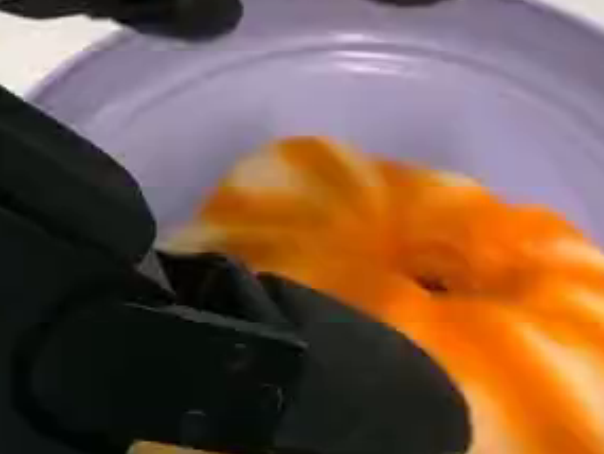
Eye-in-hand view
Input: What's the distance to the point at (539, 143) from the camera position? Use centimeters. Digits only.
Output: 22.2
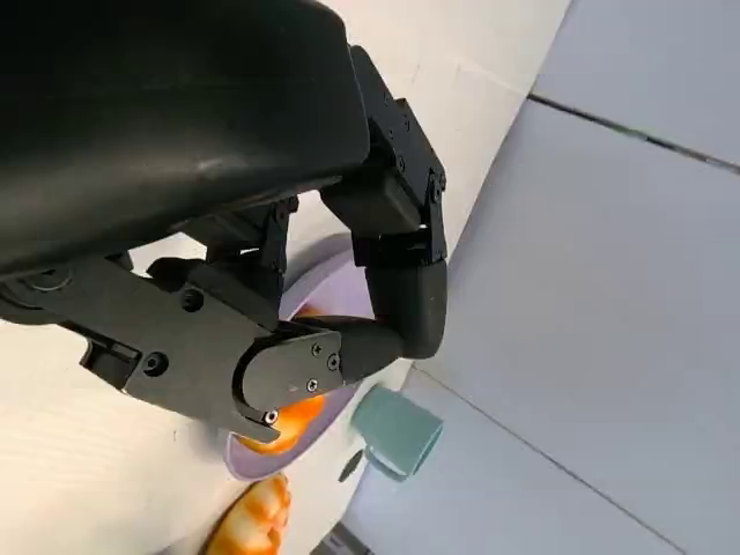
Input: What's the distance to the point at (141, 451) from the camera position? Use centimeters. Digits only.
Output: 26.2
